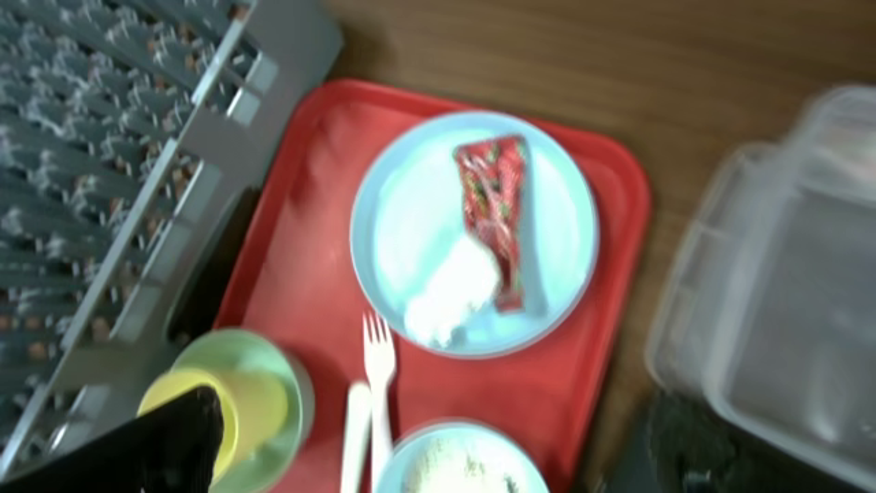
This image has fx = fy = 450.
- Nudge the dull-yellow cup a little rightward in the picture: are the white tissue and the dull-yellow cup then further apart or closer together?
(1) further apart
(2) closer together
- (2)
- Which side of centre, left or right, is the only one the dull-yellow cup is present in?
(1) right
(2) left
- (2)
